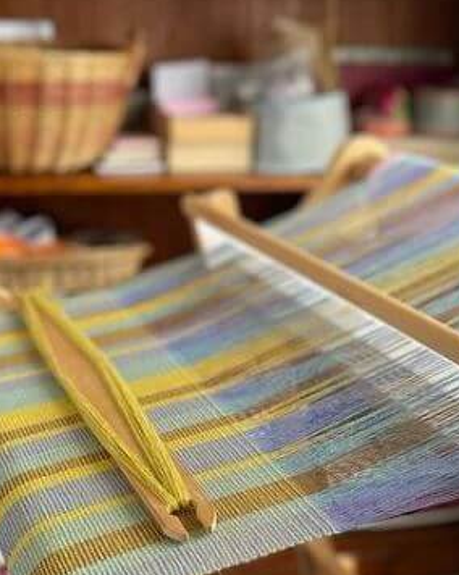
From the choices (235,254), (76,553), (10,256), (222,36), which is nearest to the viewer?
(76,553)

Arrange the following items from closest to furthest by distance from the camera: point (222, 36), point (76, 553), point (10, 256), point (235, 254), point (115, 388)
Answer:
point (76, 553)
point (115, 388)
point (235, 254)
point (10, 256)
point (222, 36)

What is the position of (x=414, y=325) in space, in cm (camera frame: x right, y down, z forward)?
(16, 3, 97)

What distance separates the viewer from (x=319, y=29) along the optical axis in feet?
6.93

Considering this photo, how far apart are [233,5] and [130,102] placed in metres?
0.28

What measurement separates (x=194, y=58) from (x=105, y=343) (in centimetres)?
114

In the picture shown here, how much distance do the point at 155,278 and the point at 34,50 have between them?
0.63 m

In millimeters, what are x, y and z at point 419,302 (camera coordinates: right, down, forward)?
(181, 15, 1093)

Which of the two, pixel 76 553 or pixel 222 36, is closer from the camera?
pixel 76 553

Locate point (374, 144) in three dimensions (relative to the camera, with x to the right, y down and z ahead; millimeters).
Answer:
(194, -192, 1530)

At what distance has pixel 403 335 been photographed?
103 centimetres

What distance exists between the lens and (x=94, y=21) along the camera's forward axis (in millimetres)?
2160

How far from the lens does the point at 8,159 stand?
1844 millimetres

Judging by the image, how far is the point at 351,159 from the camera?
1530 millimetres

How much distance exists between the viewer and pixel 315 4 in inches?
88.8

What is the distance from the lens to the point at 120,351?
117cm

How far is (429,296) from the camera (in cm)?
110

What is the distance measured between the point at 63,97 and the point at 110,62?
0.31 ft

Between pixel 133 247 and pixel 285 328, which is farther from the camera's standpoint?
pixel 133 247

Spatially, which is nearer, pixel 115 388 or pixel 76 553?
pixel 76 553

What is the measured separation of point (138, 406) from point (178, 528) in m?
0.19

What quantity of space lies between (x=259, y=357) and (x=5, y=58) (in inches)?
34.3

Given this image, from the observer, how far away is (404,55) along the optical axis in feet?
7.61
